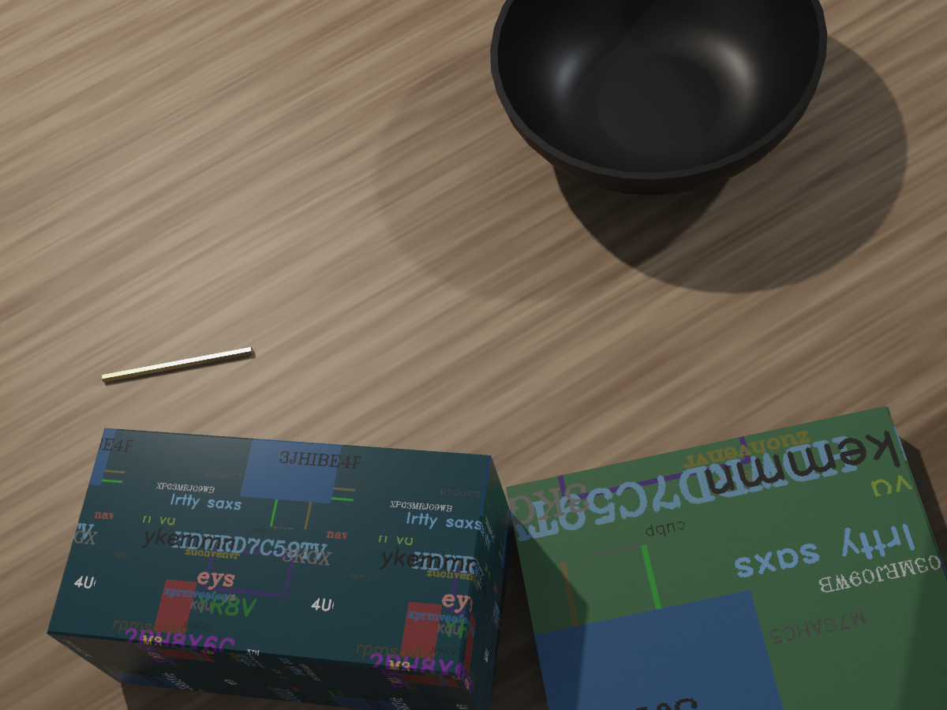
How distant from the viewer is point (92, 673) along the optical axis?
50.6 cm

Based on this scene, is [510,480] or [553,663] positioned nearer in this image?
[553,663]

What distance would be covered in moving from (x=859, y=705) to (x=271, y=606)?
0.192m

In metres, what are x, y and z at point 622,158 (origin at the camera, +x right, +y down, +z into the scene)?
(0.062, -0.082, 0.571)

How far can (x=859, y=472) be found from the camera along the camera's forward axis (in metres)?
0.480

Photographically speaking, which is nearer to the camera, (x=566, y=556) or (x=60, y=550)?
(x=566, y=556)

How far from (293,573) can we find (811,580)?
174 mm

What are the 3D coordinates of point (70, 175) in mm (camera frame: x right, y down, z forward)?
(-181, -81, 617)

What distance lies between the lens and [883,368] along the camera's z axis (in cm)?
51.5

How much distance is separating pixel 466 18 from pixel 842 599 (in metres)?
0.314

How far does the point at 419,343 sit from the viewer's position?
0.550m

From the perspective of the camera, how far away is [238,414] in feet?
1.795

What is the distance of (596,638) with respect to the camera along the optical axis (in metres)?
0.467

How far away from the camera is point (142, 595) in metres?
0.446

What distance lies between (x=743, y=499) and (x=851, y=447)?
0.140 ft

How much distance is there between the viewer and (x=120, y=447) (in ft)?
1.552

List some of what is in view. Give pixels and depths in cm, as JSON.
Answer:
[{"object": "box", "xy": [290, 570], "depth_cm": 44.3}]

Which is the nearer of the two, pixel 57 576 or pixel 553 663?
pixel 553 663
